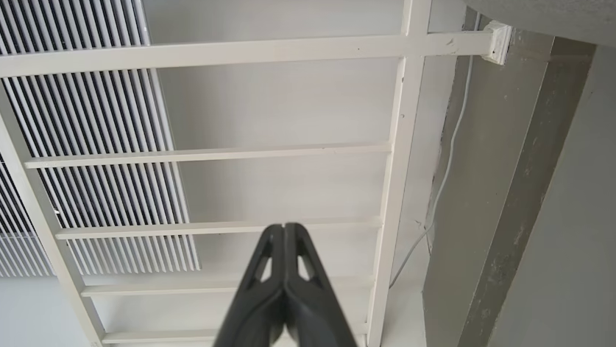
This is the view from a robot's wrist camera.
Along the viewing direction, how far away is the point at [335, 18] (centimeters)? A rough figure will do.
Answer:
88cm.
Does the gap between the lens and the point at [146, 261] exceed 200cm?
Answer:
No.
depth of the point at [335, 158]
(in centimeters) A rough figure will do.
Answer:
103cm.
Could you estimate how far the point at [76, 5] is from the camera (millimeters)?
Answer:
690mm.
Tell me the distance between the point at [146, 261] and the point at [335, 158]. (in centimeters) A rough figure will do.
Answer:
62cm.
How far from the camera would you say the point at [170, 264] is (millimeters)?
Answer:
989mm.
